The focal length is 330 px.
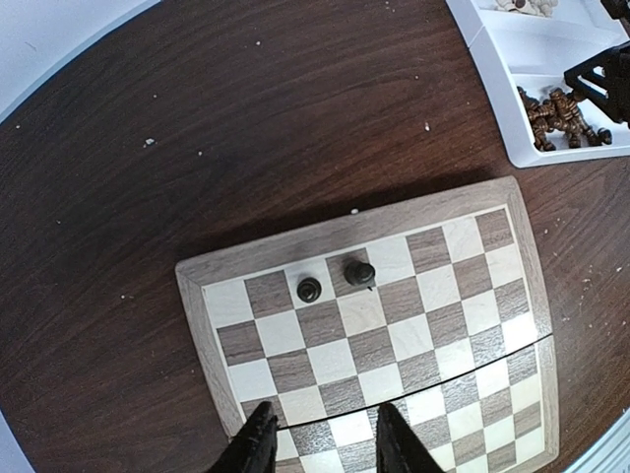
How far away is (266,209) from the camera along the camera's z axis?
0.868ft

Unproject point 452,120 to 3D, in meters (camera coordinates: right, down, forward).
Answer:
(0.117, -0.115, 0.274)

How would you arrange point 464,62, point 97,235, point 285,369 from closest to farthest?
point 285,369 < point 97,235 < point 464,62

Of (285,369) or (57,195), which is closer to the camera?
(285,369)

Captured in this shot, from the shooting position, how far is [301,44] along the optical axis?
27.6 centimetres

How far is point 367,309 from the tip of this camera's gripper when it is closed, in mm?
147

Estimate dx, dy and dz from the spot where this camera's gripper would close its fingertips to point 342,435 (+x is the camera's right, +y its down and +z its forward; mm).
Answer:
(13, 93, 136)

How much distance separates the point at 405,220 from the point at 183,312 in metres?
0.19

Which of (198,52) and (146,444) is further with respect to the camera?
(198,52)

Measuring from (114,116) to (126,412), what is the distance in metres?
0.29

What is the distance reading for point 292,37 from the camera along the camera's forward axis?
0.906 ft

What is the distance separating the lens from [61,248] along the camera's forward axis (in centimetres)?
25.7

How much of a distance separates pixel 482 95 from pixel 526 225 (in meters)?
0.14

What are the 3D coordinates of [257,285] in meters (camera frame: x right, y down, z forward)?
(-0.048, 0.028, 0.236)

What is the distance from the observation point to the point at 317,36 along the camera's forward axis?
27.7 centimetres

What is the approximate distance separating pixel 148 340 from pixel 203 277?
8.9 centimetres

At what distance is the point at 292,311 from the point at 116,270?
16.7 centimetres

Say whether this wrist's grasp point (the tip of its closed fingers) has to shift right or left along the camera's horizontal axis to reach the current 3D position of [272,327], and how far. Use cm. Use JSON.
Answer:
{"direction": "left", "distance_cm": 3.9}

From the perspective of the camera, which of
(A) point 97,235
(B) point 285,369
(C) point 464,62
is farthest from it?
(C) point 464,62

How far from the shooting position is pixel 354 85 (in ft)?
0.90

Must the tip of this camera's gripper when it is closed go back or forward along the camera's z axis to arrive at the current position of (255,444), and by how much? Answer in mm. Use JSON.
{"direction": "back", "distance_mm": 25}

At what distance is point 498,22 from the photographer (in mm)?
266

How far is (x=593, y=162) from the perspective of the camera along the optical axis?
27.8cm

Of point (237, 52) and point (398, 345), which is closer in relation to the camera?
point (398, 345)

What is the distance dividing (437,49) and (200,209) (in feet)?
0.90

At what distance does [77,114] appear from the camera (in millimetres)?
266

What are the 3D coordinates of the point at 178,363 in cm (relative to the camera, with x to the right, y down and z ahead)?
(-12.5, 10.0, 25.4)
